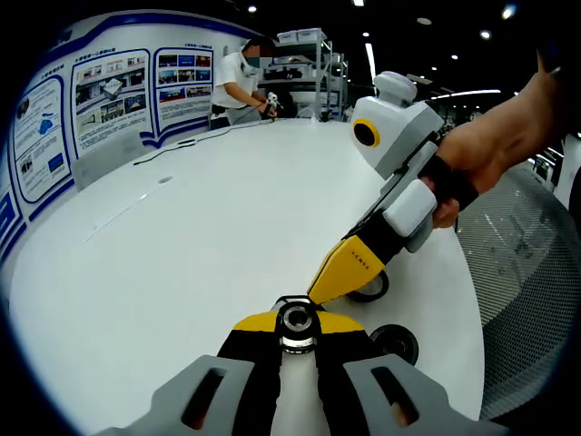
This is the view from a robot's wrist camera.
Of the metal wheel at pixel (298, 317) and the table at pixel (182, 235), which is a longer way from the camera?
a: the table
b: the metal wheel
a
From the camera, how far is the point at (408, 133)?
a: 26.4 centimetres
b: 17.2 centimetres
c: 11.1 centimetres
c
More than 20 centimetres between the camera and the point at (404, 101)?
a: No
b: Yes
a
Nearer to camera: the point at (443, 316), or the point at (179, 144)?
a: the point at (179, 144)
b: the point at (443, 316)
b
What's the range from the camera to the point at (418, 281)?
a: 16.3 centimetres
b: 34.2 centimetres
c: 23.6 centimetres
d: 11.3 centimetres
a
